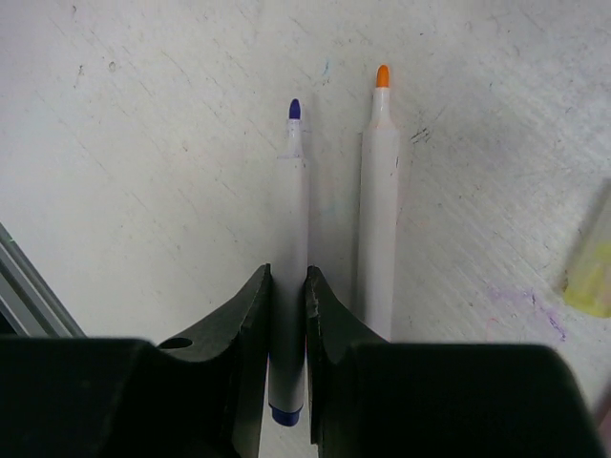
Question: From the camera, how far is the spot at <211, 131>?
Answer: About 157 mm.

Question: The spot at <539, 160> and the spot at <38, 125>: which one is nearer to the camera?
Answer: The spot at <539, 160>.

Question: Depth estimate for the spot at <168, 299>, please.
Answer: About 185 mm.

